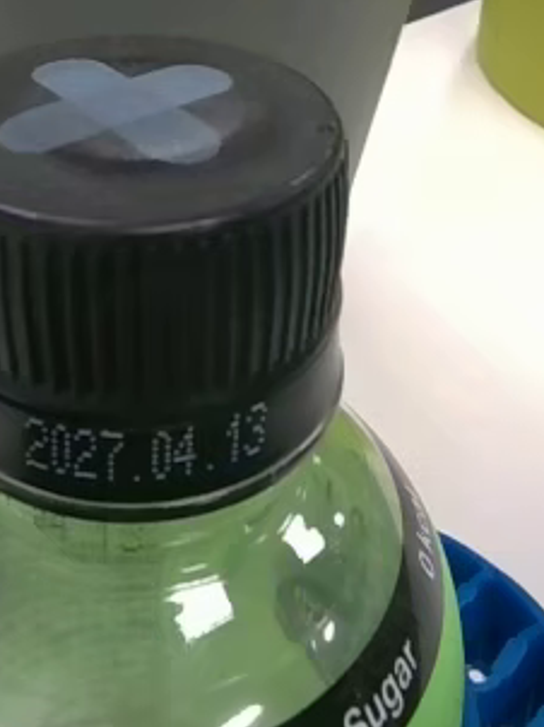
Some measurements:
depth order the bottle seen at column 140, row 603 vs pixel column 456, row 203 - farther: pixel column 456, row 203
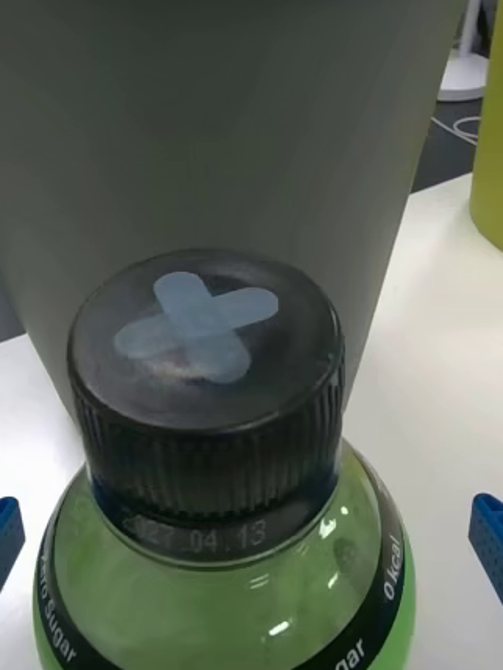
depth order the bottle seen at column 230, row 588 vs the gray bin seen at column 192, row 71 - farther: the gray bin
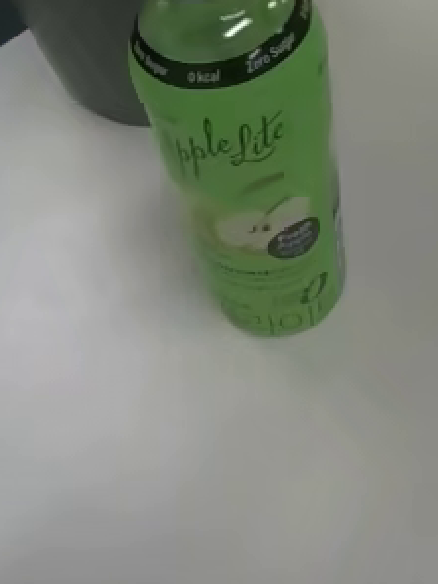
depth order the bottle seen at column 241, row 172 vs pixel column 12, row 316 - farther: pixel column 12, row 316
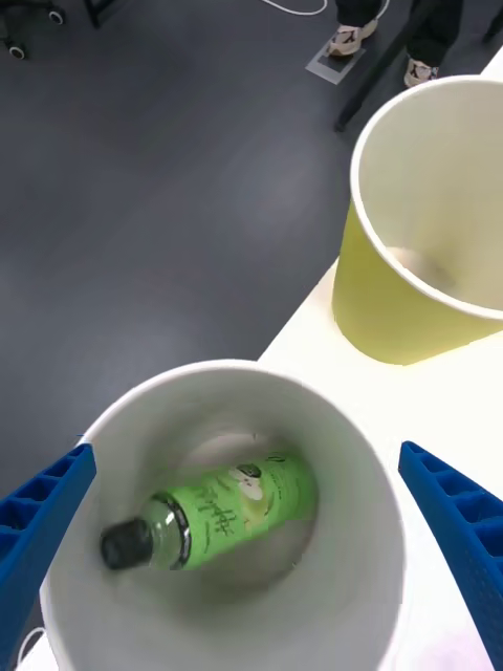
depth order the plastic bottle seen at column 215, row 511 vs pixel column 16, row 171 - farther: pixel column 16, row 171
